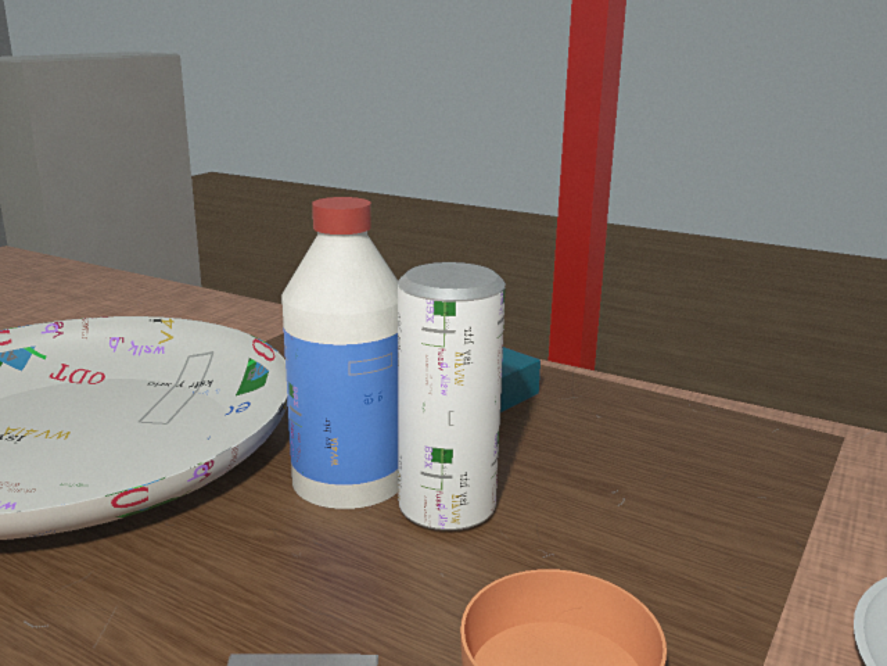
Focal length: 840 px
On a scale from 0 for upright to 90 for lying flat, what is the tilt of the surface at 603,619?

Approximately 8 degrees

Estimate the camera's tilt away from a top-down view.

Approximately 69 degrees

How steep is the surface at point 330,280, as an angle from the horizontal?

Approximately 58 degrees

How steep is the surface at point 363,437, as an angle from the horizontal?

Approximately 90 degrees

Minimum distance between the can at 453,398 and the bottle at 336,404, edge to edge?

Approximately 0.6 centimeters

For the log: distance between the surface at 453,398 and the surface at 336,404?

Approximately 6.8 centimeters

